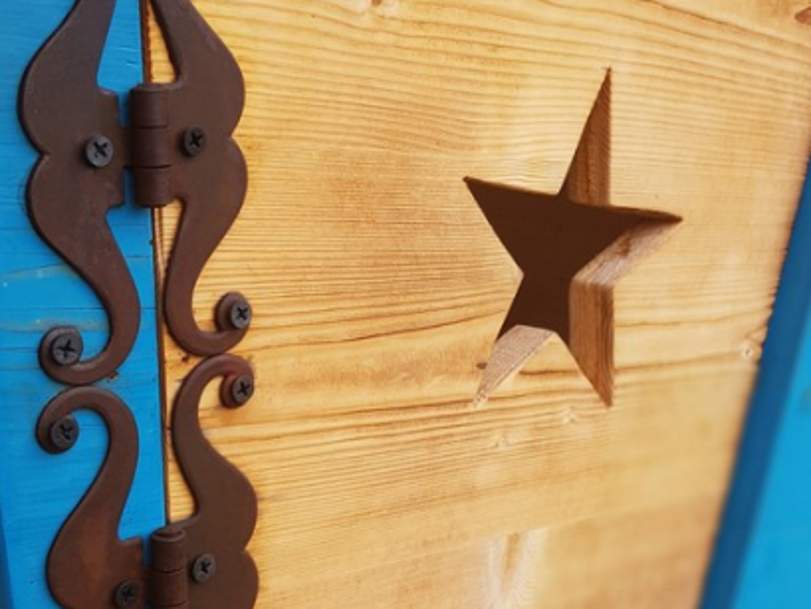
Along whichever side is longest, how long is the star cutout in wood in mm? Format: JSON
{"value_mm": 90}
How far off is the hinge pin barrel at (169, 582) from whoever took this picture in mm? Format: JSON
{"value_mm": 365}
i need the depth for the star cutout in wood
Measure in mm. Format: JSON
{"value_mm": 491}
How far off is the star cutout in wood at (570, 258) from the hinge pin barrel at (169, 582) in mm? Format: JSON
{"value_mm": 175}
